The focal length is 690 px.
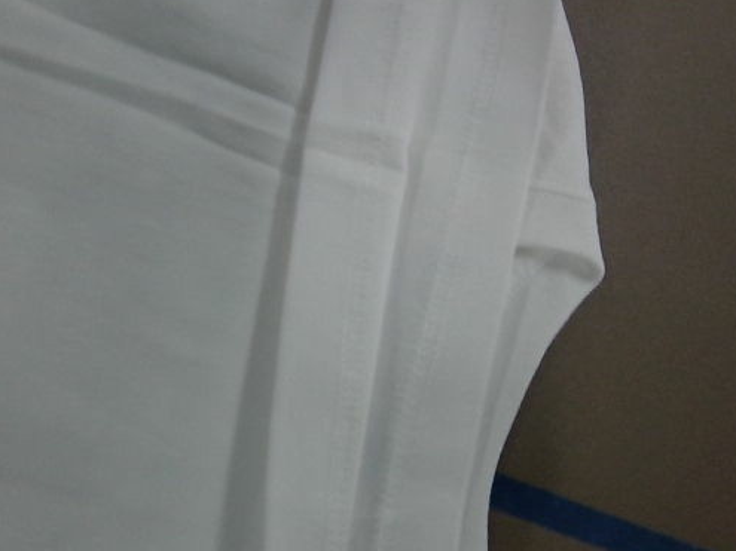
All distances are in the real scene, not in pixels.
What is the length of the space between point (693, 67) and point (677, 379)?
114mm

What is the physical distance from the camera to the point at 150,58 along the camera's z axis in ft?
0.662

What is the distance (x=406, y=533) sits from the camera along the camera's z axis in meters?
0.183

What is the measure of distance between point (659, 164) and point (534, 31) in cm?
6.2

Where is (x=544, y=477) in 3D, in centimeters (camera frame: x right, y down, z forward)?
(5.1, 5.8, 19.6)

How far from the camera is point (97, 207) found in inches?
7.40

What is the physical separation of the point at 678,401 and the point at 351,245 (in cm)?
11.3

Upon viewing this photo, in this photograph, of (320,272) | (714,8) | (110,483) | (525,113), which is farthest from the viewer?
(714,8)

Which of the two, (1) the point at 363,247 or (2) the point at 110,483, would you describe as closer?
(2) the point at 110,483

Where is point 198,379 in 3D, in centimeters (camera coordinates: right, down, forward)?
(-4.5, 2.7, 18.2)

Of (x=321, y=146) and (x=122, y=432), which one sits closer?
(x=122, y=432)

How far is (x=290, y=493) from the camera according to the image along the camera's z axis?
0.179m

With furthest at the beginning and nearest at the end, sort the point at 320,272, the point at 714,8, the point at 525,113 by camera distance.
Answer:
the point at 714,8 → the point at 525,113 → the point at 320,272

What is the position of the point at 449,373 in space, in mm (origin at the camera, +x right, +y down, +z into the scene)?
(23, 28, 196)

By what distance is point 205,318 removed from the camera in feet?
0.611

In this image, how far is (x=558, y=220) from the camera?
21.7cm

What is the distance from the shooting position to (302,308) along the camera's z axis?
0.631 feet

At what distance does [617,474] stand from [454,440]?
2.05 inches

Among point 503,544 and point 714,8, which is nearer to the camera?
point 503,544

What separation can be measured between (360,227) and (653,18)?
13.9cm

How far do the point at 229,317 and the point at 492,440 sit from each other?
0.082 metres

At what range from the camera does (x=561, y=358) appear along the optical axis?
0.677 feet

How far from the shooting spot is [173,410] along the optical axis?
179 mm
